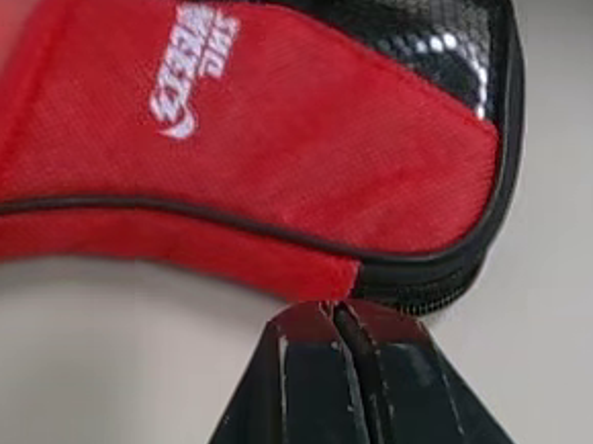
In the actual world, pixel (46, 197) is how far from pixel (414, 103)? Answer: ~91 mm.
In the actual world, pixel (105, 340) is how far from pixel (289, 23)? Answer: ~89 mm.
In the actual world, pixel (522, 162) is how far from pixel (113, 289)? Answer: ~127 mm.
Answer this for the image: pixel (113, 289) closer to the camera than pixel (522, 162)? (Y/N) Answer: Y.
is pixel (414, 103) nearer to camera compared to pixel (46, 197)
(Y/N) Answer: N.
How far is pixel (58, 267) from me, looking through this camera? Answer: ~193 mm.
